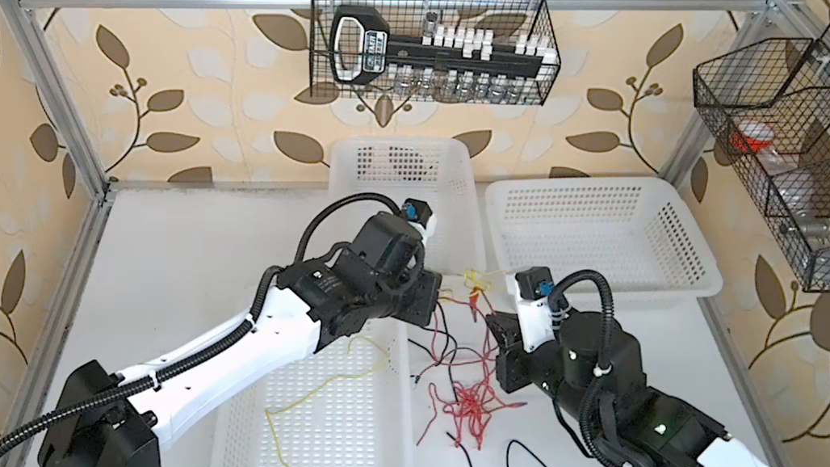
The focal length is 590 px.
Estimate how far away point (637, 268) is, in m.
1.089
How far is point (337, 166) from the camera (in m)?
1.119
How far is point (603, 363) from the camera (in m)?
0.535
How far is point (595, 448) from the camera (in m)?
0.569
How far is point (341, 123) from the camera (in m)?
1.141
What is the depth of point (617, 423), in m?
0.564
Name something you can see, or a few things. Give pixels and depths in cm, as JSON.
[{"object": "yellow cable", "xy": [371, 371], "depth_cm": 94.9}, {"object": "red item in wire basket", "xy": [756, 145], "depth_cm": 82.7}]
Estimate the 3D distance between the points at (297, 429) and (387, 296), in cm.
35.4
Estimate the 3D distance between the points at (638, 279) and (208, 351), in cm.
86.1
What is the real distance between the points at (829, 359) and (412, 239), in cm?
68.5
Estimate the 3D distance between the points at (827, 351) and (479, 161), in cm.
63.8
